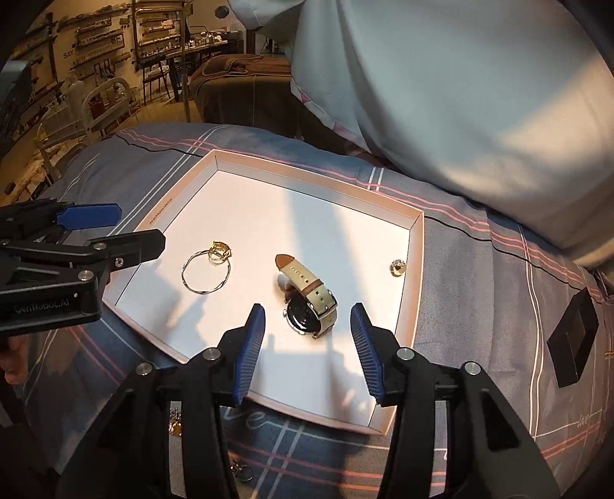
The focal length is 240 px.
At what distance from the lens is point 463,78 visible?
20.4cm

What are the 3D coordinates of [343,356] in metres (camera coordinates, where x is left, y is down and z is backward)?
(-0.034, 0.097, -0.195)

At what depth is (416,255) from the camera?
0.236 metres

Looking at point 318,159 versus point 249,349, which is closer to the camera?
point 249,349

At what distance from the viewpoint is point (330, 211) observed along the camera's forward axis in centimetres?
28.9

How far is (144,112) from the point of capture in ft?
7.275

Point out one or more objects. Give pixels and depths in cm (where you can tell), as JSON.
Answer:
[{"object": "small stud earring", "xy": [397, 267], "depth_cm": 24.8}, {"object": "small black box", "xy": [573, 337]}, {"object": "shallow white tray", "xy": [416, 269], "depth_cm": 22.4}, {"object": "gold charm", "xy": [220, 250], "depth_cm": 24.2}, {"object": "gold chain", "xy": [176, 422]}]

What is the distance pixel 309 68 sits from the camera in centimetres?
33.6

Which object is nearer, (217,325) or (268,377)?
(268,377)

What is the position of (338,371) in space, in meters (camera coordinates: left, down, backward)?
(-0.028, 0.109, -0.187)

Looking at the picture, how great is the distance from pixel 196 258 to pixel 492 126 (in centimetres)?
41.8

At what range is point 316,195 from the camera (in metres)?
0.298

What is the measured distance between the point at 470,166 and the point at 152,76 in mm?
3888

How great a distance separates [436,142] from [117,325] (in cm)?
47.8

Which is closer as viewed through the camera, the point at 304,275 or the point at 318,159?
the point at 304,275

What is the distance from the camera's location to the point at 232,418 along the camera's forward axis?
0.155 metres

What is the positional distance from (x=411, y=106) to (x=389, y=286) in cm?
26.4

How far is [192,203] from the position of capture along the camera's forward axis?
0.280 meters
